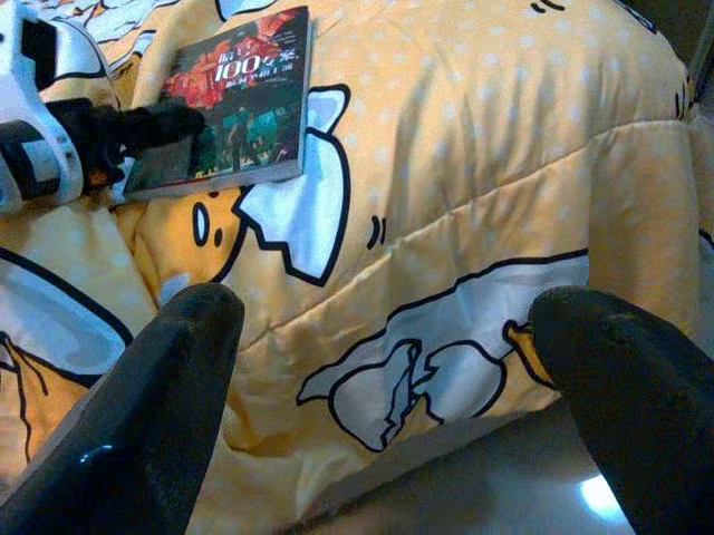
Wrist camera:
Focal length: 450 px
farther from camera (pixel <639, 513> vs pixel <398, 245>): Pixel <398, 245>
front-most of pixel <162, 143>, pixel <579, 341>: Pixel <579, 341>
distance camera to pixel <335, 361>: 36.4 centimetres
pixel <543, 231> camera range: 35.4 centimetres
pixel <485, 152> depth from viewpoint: 33.4 centimetres
